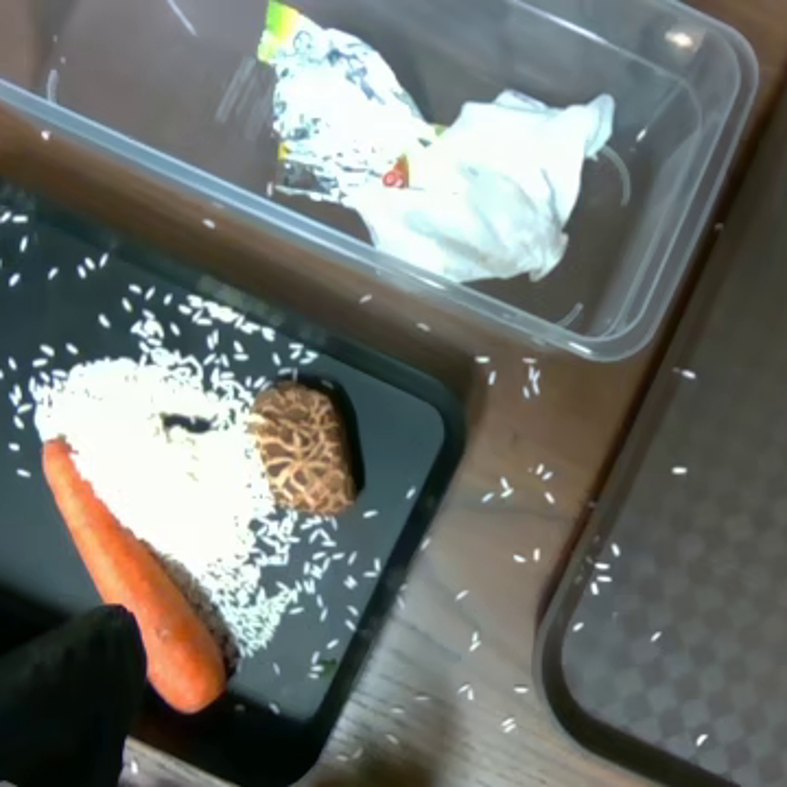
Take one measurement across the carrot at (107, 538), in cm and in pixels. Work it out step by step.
Physical size ≈ 14.1 cm
Edge pixels: (50, 441), (206, 702)
Size in pixels = sqrt((206 - 50)^2 + (702 - 441)^2) = 304 px
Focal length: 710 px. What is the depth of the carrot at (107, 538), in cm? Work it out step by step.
Distance = focal length * physical size / size in pixels = 710 * 14.1 / 304 = 32.9 cm
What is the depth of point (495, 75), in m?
0.346
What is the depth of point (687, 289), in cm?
34.7
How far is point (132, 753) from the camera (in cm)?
31.6
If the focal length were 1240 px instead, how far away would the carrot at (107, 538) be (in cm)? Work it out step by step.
Distance = focal length * physical size / size in pixels = 1240 * 14.1 / 304 = 57.5 cm
